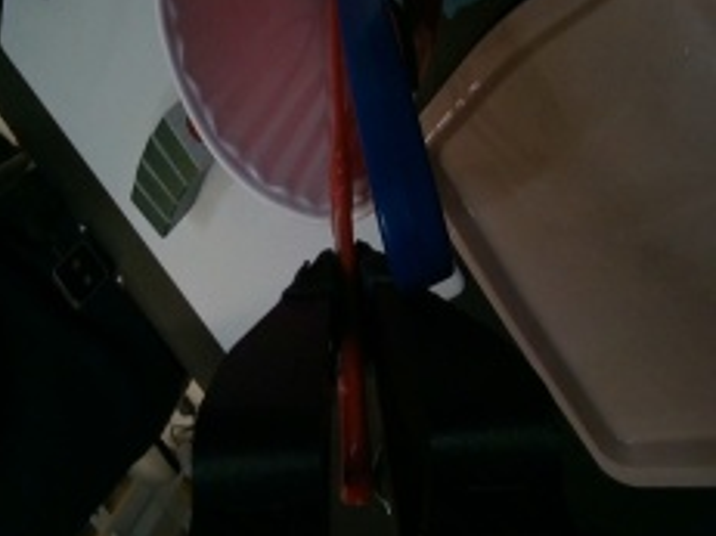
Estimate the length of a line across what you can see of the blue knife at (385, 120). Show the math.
Actual span ≈ 1.3 cm
Opposite edges: (358, 127), (415, 113)
Span in the image = √((415 − 358)² + (127 − 113)²) = 59 px
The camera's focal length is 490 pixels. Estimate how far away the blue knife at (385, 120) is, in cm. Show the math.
Depth = focal length × actual span ÷ span in the image = 490 × 1.3 ÷ 59 = 10.8 cm
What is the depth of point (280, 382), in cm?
7.9
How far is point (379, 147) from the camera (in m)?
0.103
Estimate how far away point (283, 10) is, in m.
0.218
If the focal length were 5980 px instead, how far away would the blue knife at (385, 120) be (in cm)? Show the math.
Depth = focal length × actual span ÷ span in the image = 5980 × 1.3 ÷ 59 = 131.8 cm
